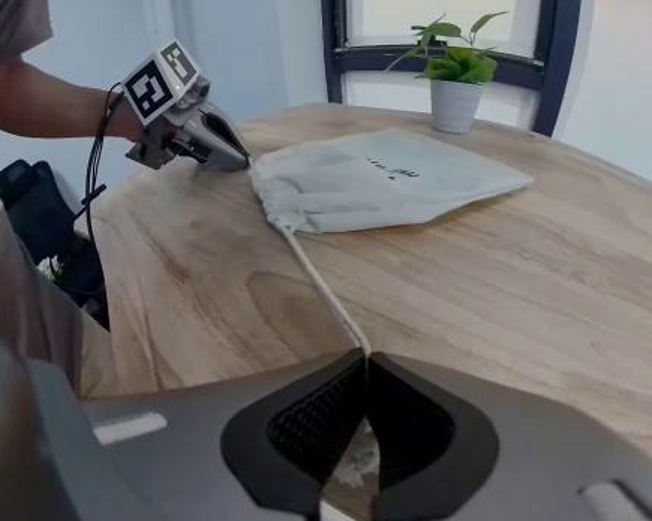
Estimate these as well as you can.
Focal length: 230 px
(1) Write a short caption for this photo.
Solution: Gripper pulling a bag's drawstring
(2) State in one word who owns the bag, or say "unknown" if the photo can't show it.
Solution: Unknown
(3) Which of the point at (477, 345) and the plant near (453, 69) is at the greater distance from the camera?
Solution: plant near (453, 69)
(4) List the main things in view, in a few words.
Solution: Cloth bag, cord, grippers, potted plant, wooden table, window
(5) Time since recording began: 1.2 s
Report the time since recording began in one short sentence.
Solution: It has been 1.2 s since recording began.
